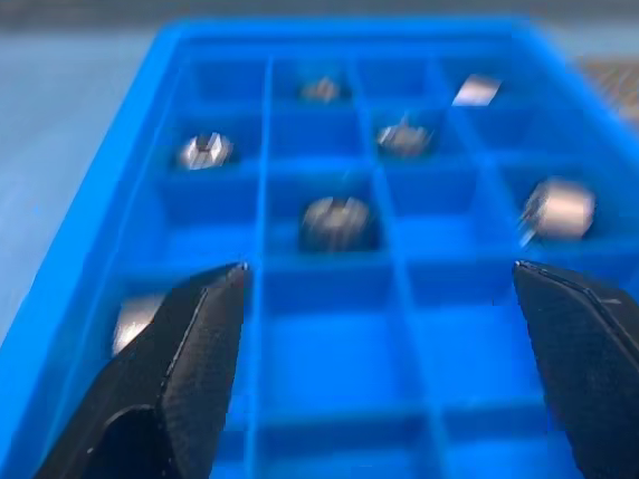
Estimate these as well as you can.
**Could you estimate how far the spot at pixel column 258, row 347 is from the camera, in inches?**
around 6in

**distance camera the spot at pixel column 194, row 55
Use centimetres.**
around 27cm

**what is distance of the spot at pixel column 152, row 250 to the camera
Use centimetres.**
around 19cm

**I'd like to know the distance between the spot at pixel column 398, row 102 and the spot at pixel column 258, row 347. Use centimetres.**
around 20cm

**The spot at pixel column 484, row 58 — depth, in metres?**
around 0.27m

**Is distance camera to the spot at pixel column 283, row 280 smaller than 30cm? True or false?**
true

